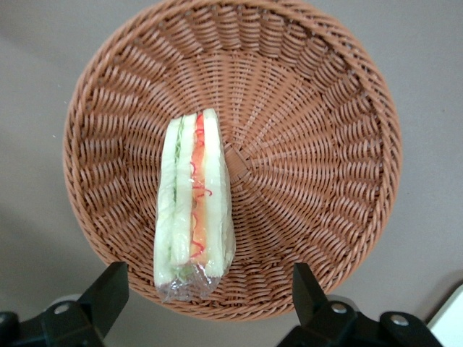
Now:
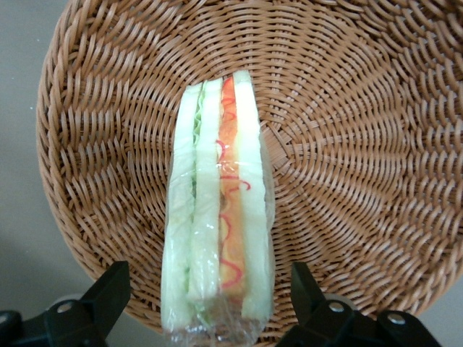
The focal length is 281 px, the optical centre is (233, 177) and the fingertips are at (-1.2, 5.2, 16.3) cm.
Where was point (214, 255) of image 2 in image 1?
[185, 237]
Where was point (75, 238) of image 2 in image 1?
[92, 233]
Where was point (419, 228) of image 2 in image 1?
[345, 218]
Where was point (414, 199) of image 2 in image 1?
[343, 197]
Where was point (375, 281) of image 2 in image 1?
[315, 259]
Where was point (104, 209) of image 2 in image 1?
[112, 211]
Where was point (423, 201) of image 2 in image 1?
[348, 198]
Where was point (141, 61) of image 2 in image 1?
[137, 100]
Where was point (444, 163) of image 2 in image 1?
[359, 171]
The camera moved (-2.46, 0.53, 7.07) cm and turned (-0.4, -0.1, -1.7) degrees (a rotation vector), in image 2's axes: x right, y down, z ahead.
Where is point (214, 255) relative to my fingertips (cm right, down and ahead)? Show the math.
Match in image 1: (185, 237)
Lens distortion: small
With the camera's turn undone = (185, 237) rotated by (0.4, 0.1, 1.7) degrees = (184, 233)
Parallax in x = 184 - 214 = -30 px
Pixels from centre = 184 - 233 = -49 px
Depth = (focal length * move right - pixels from centre * move ahead) / parallax = (281 * (-2.46) - (-49) * 7.07) / (-30) = (-691.26 - (-346.43)) / (-30) = -344.83 / (-30) = 11.5 cm
Right of the camera = (x - centre x) * depth / focal length = (214 - 233) * 11.5 / 281 = -0.8 cm
Down from the camera = (y - centre y) * depth / focal length = (255 - 177) * 11.5 / 281 = 3.2 cm
From the fingertips = (right, down, depth) - fingertips = (-0.8, 3.2, 11.5) - (-1.2, 5.2, 16.3) = (0.4, -2.0, -4.8) cm
Between the fingers? no
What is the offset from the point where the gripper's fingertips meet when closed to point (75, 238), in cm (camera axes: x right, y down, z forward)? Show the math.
Match in image 1: (92, 233)
Lens distortion: small
With the camera's turn undone = (92, 233) rotated by (0.4, 0.1, 1.7) degrees = (91, 227)
Parallax in x = 91 - 75 = 16 px
Pixels from centre = 91 - 233 = -142 px
Depth = (focal length * move right - pixels from centre * move ahead) / parallax = (281 * (-2.46) - (-142) * 7.07) / 16 = (-691.26 - (-1003.94)) / 16 = 312.68 / 16 = 19.5 cm
Right of the camera = (x - centre x) * depth / focal length = (75 - 233) * 19.5 / 281 = -11.0 cm
Down from the camera = (y - centre y) * depth / focal length = (238 - 177) * 19.5 / 281 = 4.2 cm
From the fingertips = (right, down, depth) - fingertips = (-11.0, 4.2, 19.5) - (-1.2, 5.2, 16.3) = (-9.8, -1.0, 3.2) cm
Between the fingers? no
